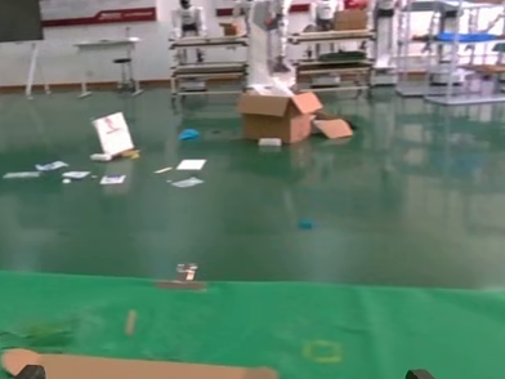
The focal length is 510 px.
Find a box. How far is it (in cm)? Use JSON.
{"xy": [282, 116], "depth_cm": 421.2}
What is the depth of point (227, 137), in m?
4.898
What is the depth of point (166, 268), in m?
2.442
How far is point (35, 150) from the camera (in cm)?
465.2
